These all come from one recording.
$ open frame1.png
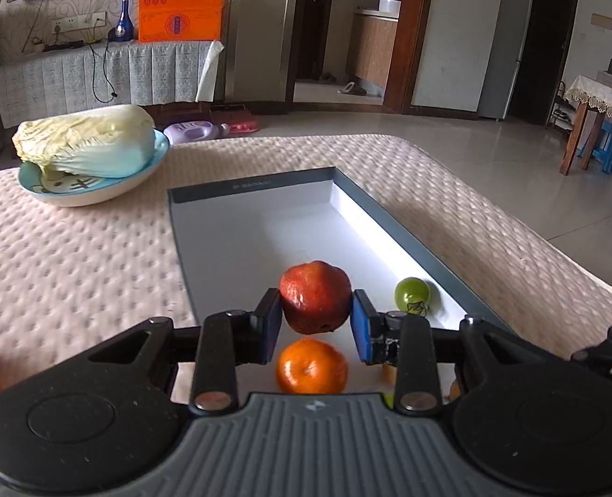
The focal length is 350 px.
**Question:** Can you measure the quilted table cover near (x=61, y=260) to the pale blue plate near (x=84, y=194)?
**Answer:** 0.076 m

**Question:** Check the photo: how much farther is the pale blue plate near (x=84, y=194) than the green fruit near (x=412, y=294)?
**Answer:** 0.054 m

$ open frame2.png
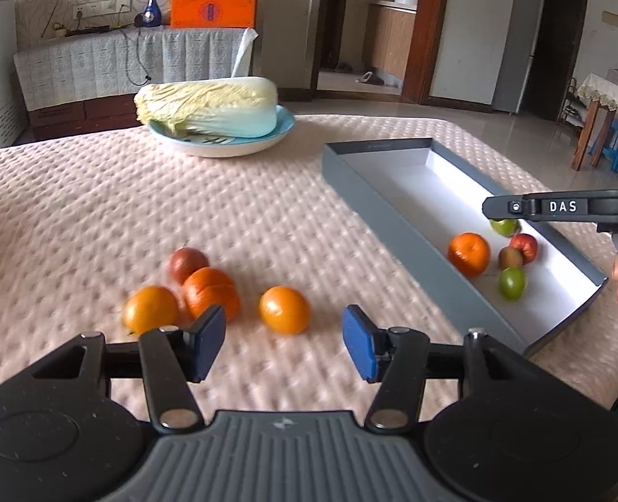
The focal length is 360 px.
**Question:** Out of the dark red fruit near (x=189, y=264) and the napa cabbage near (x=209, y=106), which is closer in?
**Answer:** the dark red fruit

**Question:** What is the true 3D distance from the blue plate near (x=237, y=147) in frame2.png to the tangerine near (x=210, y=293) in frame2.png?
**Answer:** 0.231 m

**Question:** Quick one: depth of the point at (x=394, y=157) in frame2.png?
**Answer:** 0.445 m

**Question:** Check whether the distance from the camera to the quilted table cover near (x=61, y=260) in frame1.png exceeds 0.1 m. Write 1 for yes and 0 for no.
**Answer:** 1

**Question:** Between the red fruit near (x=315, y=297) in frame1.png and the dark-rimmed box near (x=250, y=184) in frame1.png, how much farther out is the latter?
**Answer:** 0.178 m

